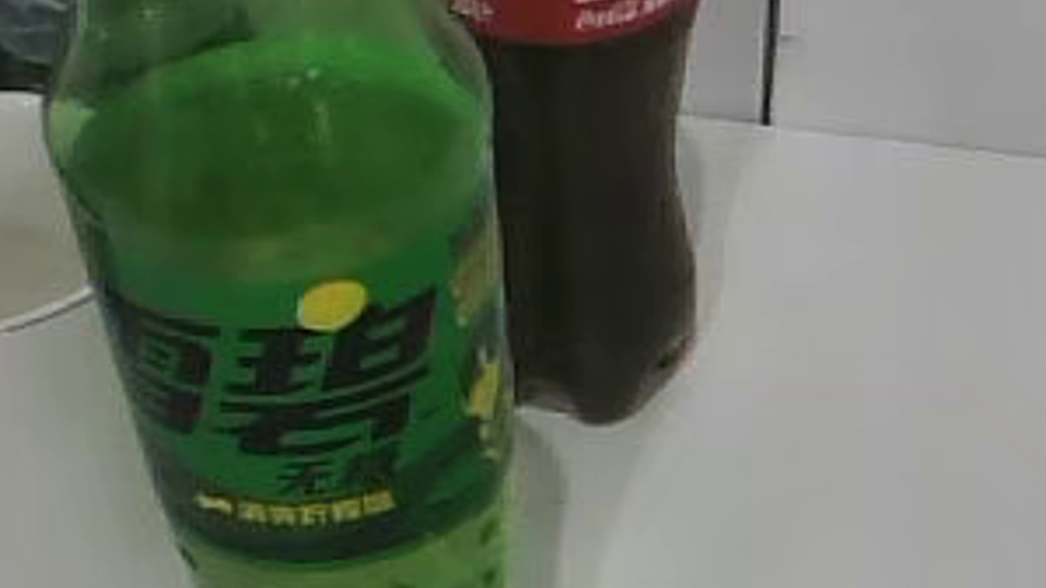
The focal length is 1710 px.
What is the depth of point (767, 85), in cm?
50.5
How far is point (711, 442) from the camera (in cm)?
41.1
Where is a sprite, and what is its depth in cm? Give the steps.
Position in the image: (316, 365)
Endpoints: (93, 279), (497, 240)
Apparent size = sqrt((497 - 93)**2 + (279 - 240)**2) = 406 px
Actual size ~ 5.5 cm
Distance = focal length * actual size / apparent size = 1710 * 5.5 / 406 = 23.2 cm
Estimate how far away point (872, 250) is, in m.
0.468
